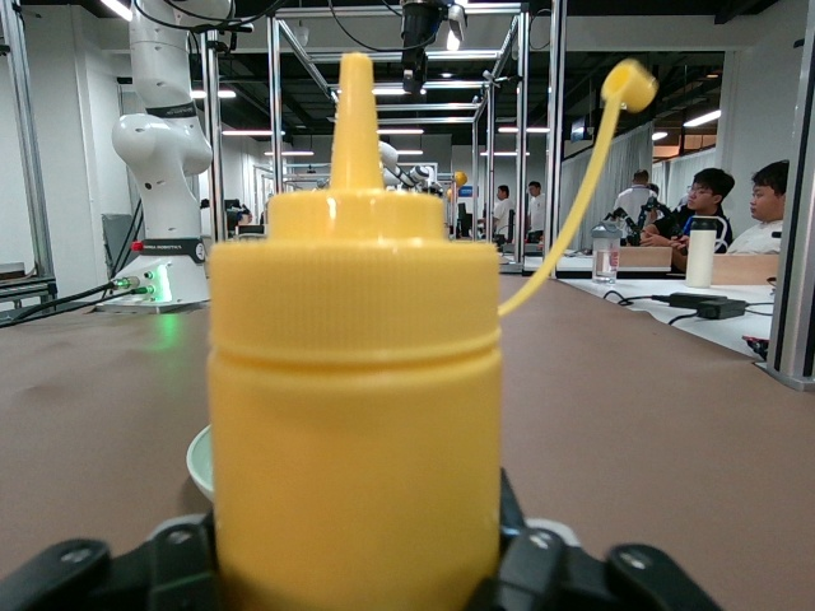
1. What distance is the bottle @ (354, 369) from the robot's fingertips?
9.8 cm
